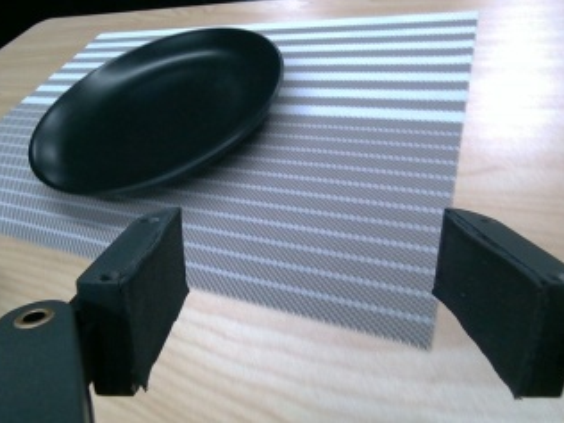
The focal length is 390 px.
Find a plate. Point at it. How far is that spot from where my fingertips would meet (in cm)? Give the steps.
Where the fingertips would meet: at (310, 231), depth ≈ 11.2 cm
Plate: at (157, 113), depth ≈ 33.2 cm
Forward = object depth - fingertip depth = 33.2 - 11.2 = 22.0 cm
Right of the fingertips ≈ -11.3 cm
Down from the fingertips ≈ -8.8 cm
Total distance = √(forward² + right² + down²) = √(22.0² + (-11.3)² + (-8.8)²) = 26.3 cm
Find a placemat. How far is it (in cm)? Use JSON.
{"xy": [313, 211], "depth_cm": 23.1}
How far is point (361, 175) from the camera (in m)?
0.240
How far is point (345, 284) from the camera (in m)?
0.196
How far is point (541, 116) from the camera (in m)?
0.236
